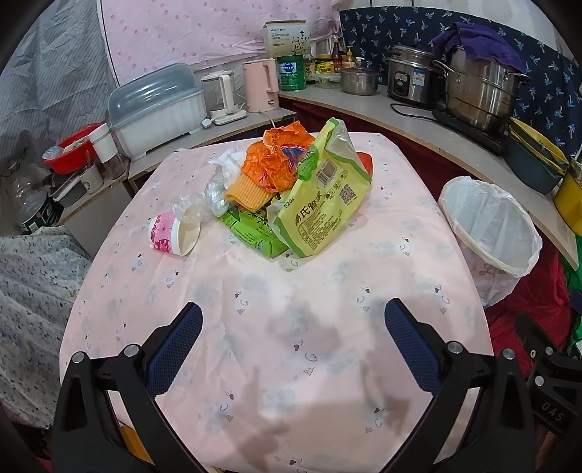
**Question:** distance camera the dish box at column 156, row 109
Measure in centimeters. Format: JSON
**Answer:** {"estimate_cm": 60.3}

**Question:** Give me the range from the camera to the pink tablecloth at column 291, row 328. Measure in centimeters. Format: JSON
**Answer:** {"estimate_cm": 23.1}

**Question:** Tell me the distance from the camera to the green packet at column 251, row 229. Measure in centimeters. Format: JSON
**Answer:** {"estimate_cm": 31.8}

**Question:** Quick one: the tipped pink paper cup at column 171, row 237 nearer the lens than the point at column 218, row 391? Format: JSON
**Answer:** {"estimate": false}

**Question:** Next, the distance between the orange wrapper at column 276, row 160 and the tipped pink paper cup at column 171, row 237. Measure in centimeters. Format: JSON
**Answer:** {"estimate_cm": 19.2}

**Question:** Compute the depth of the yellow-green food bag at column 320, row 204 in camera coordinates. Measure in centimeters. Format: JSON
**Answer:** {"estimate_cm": 27.4}

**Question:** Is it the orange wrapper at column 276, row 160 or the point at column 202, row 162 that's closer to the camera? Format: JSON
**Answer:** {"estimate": "orange wrapper at column 276, row 160"}

